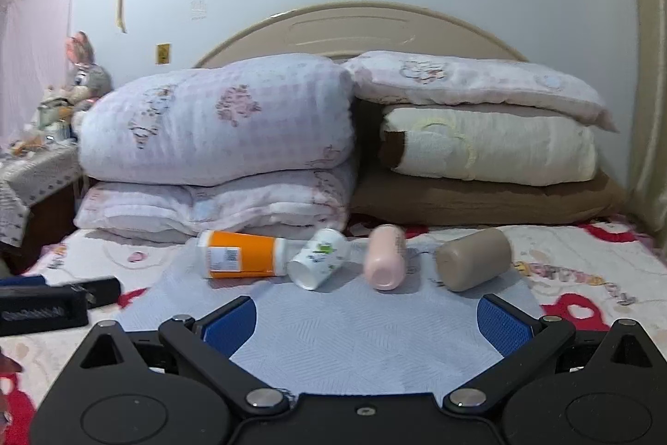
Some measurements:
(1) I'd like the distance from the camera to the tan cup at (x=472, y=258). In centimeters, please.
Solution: 46.6
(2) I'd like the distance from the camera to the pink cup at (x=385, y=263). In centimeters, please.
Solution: 48.3
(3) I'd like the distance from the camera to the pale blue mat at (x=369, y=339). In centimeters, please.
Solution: 40.9
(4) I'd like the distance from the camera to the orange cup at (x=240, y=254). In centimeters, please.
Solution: 49.9
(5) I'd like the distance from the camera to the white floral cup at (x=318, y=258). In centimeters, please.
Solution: 49.5
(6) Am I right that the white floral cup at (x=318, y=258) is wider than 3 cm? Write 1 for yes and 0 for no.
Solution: 1
